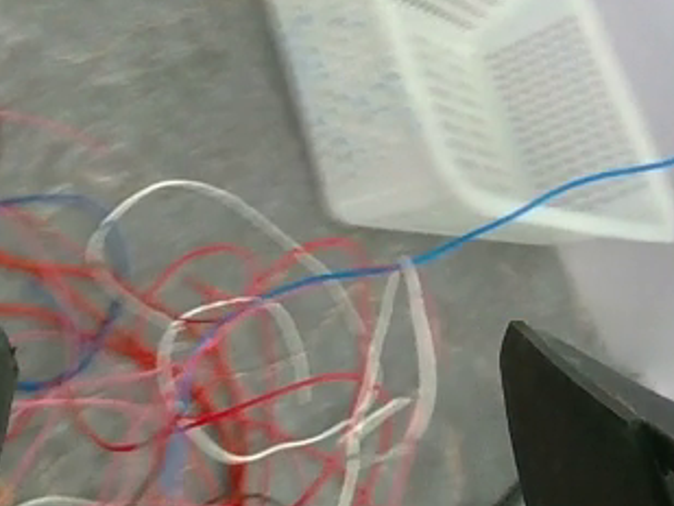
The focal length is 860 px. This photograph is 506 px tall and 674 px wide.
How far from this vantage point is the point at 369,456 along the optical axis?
1.515 feet

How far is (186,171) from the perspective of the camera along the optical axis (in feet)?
1.439

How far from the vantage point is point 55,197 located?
368 mm

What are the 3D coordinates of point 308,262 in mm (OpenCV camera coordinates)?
(-17, 5, 486)

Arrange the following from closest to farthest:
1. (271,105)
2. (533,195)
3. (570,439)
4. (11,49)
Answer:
(570,439), (11,49), (271,105), (533,195)

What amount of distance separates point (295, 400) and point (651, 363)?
18.03 inches

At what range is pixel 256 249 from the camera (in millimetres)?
457

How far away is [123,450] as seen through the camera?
34.4cm

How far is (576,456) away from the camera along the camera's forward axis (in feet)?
0.382

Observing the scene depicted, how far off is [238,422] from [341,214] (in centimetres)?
15.9

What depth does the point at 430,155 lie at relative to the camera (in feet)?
1.399

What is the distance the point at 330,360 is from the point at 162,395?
121 mm

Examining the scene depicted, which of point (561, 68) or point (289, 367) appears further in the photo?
point (561, 68)

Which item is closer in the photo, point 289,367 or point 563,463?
point 563,463

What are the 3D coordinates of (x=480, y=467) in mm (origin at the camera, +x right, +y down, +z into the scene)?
(88, 133, 539)

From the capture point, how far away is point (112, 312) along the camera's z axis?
36.7 centimetres

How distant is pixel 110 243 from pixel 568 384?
0.295 m

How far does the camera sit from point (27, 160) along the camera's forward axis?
14.31 inches

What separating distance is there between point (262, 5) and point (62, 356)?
302 millimetres

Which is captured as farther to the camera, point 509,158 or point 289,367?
point 509,158

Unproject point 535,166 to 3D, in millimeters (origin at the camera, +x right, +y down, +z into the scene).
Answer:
(165, -73, 733)

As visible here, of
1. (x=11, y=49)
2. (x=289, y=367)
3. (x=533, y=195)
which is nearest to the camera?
(x=11, y=49)
